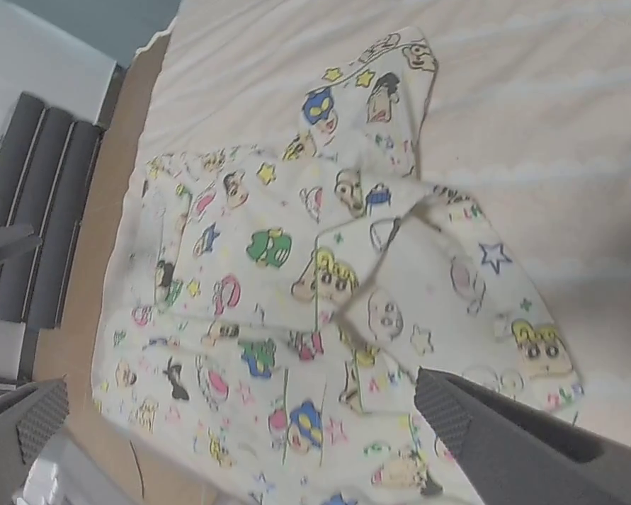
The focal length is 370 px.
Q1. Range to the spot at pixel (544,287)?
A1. About 10.1in.

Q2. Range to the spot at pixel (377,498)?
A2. About 11.1in.

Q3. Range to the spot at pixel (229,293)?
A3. About 16.5in.

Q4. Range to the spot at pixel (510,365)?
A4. About 10.2in.

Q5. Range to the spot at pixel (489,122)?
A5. About 11.8in.

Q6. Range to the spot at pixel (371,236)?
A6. About 11.1in.

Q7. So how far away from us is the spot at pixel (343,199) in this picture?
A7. About 11.6in.

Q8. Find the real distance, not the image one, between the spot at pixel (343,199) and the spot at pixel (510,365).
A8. About 7.0in.

